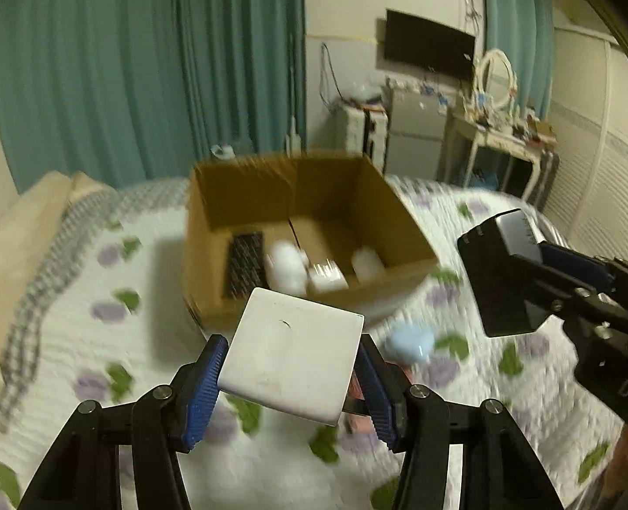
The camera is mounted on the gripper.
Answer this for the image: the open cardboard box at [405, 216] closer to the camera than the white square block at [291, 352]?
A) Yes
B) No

B

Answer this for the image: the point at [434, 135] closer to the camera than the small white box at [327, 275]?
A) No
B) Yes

A

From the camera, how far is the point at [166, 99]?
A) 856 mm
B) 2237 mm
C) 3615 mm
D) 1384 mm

D

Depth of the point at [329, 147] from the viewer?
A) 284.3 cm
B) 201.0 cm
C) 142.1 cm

B

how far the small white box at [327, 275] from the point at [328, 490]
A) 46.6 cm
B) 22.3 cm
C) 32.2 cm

B

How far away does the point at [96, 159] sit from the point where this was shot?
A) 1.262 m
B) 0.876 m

B

